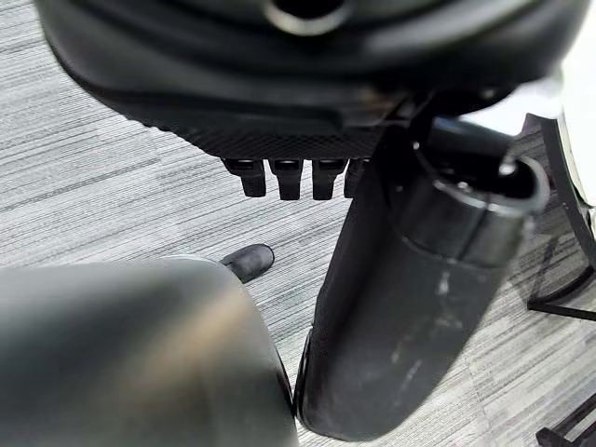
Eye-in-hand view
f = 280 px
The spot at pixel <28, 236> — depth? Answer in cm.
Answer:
~51.3 cm
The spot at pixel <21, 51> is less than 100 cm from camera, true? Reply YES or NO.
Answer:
YES
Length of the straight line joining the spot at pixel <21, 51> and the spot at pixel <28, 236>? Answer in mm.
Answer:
~358 mm
